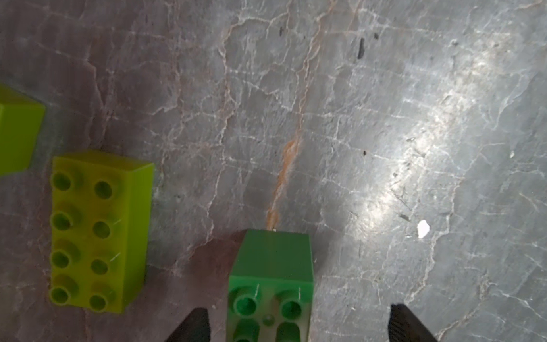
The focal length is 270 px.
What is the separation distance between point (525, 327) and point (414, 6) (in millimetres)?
169

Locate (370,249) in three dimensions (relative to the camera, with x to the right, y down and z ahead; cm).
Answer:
(5.0, 3.7, 13.3)

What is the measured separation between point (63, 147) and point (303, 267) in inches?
4.83

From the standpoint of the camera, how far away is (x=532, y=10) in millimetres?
104

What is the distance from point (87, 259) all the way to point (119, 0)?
105 mm

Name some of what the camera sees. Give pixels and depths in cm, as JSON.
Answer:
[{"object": "dark green square brick", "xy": [269, 295], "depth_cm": 9.9}, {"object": "lime oblong brick", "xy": [98, 228], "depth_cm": 11.8}]

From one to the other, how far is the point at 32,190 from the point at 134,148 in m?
0.055

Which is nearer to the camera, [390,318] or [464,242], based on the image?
[390,318]

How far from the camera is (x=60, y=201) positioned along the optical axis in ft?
0.391

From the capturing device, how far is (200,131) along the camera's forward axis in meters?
0.128

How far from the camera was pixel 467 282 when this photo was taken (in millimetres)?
132

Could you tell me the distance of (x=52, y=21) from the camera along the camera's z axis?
0.124 m

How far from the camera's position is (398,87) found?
116mm

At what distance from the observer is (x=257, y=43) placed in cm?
11.8

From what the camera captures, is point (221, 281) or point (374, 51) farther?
point (221, 281)

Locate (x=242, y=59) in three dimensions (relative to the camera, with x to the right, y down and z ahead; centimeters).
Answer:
(-1.3, -4.6, 12.0)

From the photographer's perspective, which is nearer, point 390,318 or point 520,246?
point 390,318

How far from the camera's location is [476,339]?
138mm
